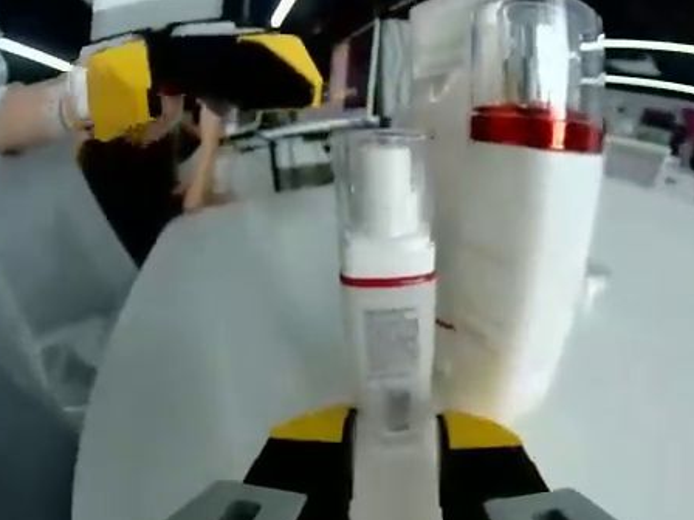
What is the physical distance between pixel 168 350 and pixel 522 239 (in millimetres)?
219

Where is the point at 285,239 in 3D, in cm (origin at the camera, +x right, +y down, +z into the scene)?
(-7.2, -2.4, 38.3)

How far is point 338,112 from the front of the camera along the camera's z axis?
0.883m

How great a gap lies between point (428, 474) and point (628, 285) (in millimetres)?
243

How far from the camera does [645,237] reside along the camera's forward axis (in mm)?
306

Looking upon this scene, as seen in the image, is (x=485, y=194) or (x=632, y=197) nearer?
(x=485, y=194)

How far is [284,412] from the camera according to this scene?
148mm

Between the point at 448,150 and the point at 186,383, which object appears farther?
the point at 186,383

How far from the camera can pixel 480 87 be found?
102 millimetres

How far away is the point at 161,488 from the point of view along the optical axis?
0.335ft

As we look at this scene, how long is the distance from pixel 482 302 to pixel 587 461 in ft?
0.295

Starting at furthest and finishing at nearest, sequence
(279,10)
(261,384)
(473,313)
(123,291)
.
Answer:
(279,10)
(123,291)
(261,384)
(473,313)

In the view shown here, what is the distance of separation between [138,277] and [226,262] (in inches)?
4.36

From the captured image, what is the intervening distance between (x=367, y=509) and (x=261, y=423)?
0.067 metres

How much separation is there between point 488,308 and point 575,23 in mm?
99

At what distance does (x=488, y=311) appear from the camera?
10.3 cm

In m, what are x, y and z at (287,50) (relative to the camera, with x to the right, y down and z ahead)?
(-0.021, -0.066, 0.089)

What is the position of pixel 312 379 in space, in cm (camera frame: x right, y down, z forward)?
(-2.0, 6.4, 16.8)

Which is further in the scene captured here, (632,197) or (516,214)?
(632,197)

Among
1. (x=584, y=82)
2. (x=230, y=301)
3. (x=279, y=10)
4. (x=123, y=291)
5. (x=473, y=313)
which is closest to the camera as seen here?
(x=584, y=82)

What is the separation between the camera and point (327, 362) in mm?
180

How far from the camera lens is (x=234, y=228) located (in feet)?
1.466

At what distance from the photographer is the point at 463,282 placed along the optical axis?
11.2cm
